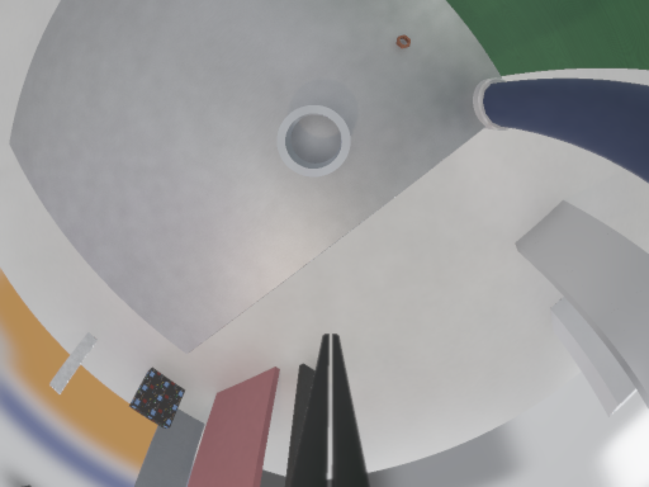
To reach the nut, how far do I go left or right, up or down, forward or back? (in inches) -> Right: 4.4 inches / up: 8.5 inches / forward: 12.6 inches.
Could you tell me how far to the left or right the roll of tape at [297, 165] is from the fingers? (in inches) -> Left: 1.8 inches.
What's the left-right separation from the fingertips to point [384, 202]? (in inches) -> Right: 3.5 inches.
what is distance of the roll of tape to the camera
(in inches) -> 13.4 inches.
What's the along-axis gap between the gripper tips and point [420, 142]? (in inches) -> 12.9 inches.
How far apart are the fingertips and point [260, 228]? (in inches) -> 14.4 inches.
